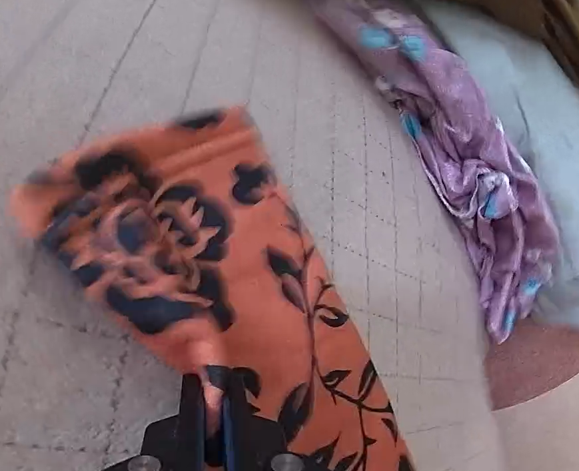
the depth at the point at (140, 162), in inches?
5.8 inches.
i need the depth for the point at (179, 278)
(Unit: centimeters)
13.8 centimeters.
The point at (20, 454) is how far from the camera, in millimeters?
83 millimeters.
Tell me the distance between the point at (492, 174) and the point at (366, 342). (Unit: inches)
7.5 inches.
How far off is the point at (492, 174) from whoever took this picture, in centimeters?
31.6 centimeters.
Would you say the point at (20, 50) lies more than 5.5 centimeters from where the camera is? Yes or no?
Yes.
